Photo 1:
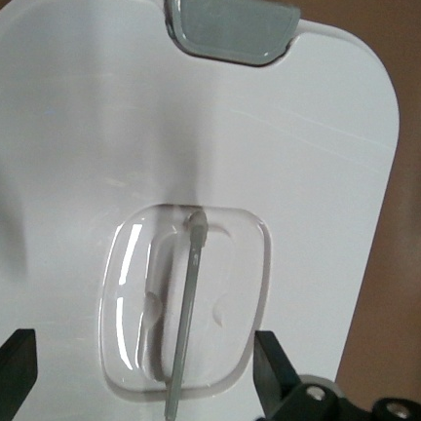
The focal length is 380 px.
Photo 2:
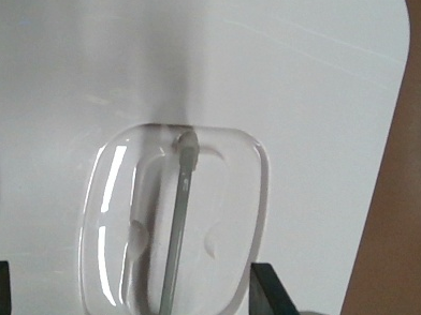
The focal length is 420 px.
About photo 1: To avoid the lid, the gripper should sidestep right.
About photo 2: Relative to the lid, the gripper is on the right.
